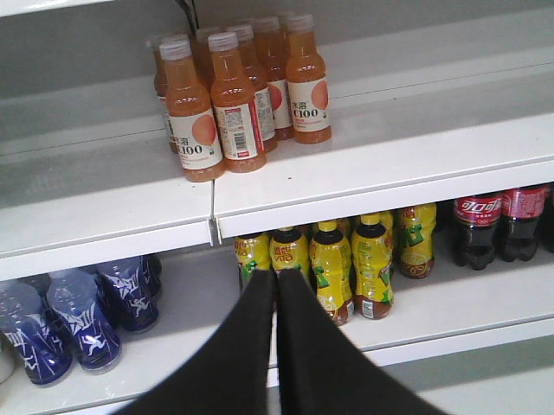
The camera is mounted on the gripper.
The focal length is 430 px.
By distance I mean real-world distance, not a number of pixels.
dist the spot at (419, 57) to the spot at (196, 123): 479 millimetres
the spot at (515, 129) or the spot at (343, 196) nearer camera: the spot at (343, 196)
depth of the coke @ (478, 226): 773 millimetres
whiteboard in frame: 0
